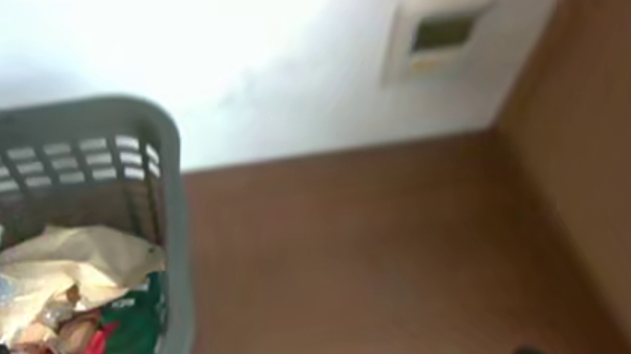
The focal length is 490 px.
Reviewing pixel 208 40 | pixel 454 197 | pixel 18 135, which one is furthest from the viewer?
pixel 454 197

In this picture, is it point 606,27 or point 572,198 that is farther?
point 572,198

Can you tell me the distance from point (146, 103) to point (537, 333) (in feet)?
1.816

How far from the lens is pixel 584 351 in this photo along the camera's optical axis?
2.107 ft

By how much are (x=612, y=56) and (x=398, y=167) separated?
311 millimetres

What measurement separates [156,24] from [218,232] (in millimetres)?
300

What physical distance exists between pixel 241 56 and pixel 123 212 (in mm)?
244

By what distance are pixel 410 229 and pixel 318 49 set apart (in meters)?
0.290

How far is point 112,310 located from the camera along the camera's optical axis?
494mm

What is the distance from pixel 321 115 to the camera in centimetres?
74.5

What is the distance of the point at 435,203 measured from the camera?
0.765 m

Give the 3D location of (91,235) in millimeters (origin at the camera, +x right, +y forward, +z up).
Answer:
(-234, 489, -61)

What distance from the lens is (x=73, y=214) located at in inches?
21.64

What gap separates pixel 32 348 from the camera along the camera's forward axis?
449 millimetres

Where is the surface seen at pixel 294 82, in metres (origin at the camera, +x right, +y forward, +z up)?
(-0.031, 0.679, 0.129)

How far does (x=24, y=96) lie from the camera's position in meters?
0.586

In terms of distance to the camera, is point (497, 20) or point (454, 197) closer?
point (497, 20)

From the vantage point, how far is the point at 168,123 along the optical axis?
17.65 inches

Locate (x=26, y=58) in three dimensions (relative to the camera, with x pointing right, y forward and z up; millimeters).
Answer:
(-340, 546, 140)

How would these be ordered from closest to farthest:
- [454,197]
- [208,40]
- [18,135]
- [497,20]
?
[18,135]
[208,40]
[497,20]
[454,197]

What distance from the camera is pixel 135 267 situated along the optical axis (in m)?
0.484

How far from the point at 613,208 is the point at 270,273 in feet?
1.476

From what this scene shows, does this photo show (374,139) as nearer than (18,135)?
No
